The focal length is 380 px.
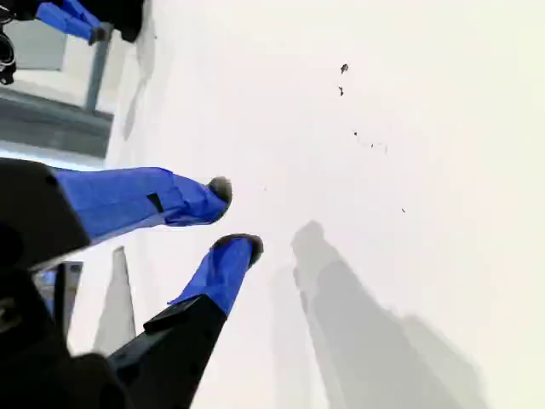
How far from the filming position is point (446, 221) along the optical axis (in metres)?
0.110

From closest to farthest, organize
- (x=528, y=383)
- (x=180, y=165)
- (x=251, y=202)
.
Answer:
(x=528, y=383) → (x=251, y=202) → (x=180, y=165)

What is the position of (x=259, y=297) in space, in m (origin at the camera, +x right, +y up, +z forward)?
(-0.008, -0.045, 0.183)

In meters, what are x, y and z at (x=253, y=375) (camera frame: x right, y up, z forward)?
(-0.010, -0.079, 0.178)

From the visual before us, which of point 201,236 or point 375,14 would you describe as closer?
point 375,14

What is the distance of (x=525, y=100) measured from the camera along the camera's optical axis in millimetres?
96

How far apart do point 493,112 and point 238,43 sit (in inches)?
7.33

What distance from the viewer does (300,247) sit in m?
0.163

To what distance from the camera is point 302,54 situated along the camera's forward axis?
0.182 meters

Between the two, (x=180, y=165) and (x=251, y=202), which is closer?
(x=251, y=202)

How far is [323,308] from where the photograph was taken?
146 mm

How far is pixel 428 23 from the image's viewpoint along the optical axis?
4.88 inches

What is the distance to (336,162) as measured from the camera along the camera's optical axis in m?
0.151

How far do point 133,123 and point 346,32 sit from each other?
0.424 metres

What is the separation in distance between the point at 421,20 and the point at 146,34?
53.2 cm

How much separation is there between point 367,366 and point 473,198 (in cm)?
6.3

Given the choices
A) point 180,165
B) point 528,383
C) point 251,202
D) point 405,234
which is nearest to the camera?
point 528,383

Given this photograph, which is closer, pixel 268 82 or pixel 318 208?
pixel 318 208

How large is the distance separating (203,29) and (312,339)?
275 millimetres

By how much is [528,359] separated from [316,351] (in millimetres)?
75

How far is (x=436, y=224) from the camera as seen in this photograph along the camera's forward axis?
0.368ft

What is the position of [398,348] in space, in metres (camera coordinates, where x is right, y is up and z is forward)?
(0.037, -0.044, 0.117)

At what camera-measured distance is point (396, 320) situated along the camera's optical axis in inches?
4.68
